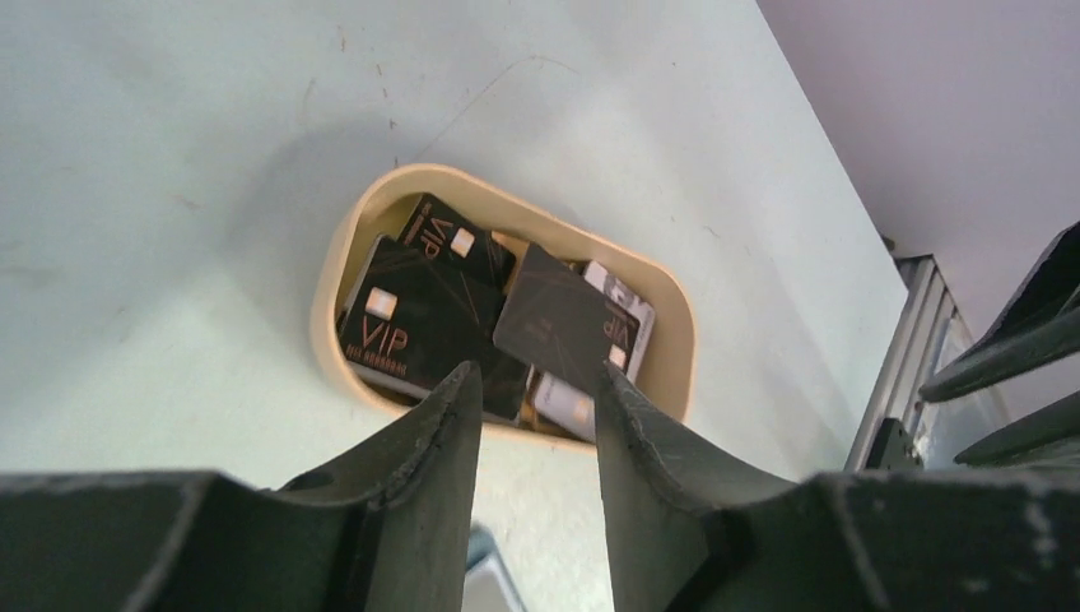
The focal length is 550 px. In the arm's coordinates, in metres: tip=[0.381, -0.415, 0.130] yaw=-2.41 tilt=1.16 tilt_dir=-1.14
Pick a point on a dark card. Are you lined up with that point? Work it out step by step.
Dark card: at (418, 325)
Spot straight below the gripper: (395, 389)
Error right in the image ≈ 0.000 m
Error up in the image ≈ 0.025 m
Image right, in the arm's axes = (cos(yaw), sin(yaw)) = (cos(-2.41), sin(-2.41)) = (-0.744, -0.668)
Image up, in the arm's axes = (-sin(yaw), cos(yaw)) = (0.668, -0.744)
Move = error right * image right + error up * image up = 0.000 * (-0.744, -0.668) + 0.025 * (0.668, -0.744) = (0.017, -0.019) m
New position = tip + move = (0.381, -0.415) + (0.017, -0.019) = (0.398, -0.434) m
Distance to move = sqrt(0.017^2 + (-0.019)^2) = 0.025 m
Lined up (within 0.02 m)? 0.025 >= 0.02, so no
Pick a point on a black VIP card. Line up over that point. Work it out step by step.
Black VIP card: at (564, 328)
Spot straight below the gripper: (395, 389)
Error right in the image ≈ 0.075 m
Error up in the image ≈ 0.030 m
Image right, in the arm's axes = (cos(yaw), sin(yaw)) = (cos(-2.41), sin(-2.41)) = (-0.744, -0.668)
Image up, in the arm's axes = (-sin(yaw), cos(yaw)) = (0.668, -0.744)
Move = error right * image right + error up * image up = 0.075 * (-0.744, -0.668) + 0.030 * (0.668, -0.744) = (-0.036, -0.072) m
New position = tip + move = (0.381, -0.415) + (-0.036, -0.072) = (0.345, -0.487) m
Distance to move = sqrt((-0.036)^2 + (-0.072)^2) = 0.080 m
Lined up to begin with (within 0.02 m)? 0.080 >= 0.02, so no
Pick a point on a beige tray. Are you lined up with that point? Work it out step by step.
Beige tray: at (493, 209)
Spot straight below the gripper: (395, 389)
Error right in the image ≈ 0.031 m
Error up in the image ≈ 0.080 m
Image right, in the arm's axes = (cos(yaw), sin(yaw)) = (cos(-2.41), sin(-2.41)) = (-0.744, -0.668)
Image up, in the arm's axes = (-sin(yaw), cos(yaw)) = (0.668, -0.744)
Move = error right * image right + error up * image up = 0.031 * (-0.744, -0.668) + 0.080 * (0.668, -0.744) = (0.030, -0.080) m
New position = tip + move = (0.381, -0.415) + (0.030, -0.080) = (0.411, -0.495) m
Distance to move = sqrt(0.030^2 + (-0.080)^2) = 0.085 m
Lined up (within 0.02 m)? 0.085 >= 0.02, so no
